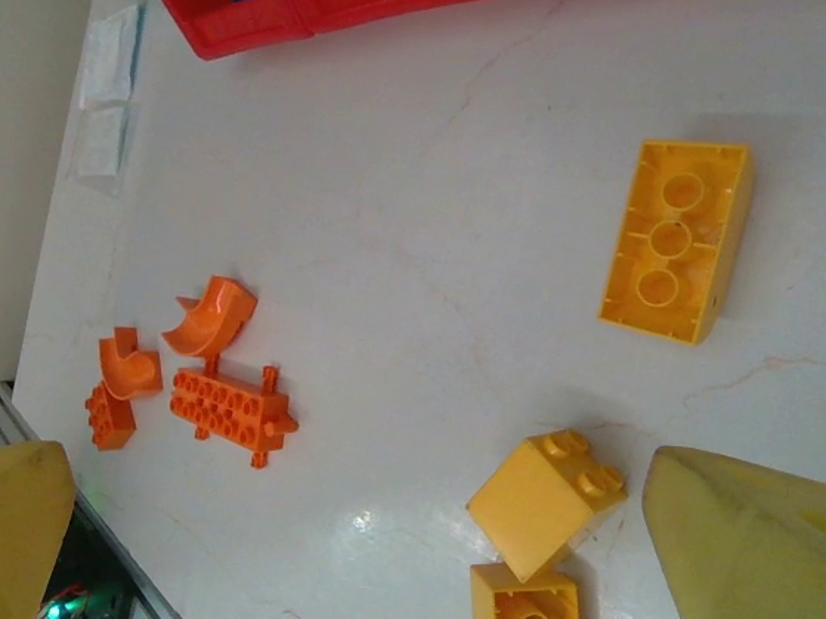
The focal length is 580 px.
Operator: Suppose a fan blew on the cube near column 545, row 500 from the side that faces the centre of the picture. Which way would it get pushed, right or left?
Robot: right
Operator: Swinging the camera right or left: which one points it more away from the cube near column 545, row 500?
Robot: left
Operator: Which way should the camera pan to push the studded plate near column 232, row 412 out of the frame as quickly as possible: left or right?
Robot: right
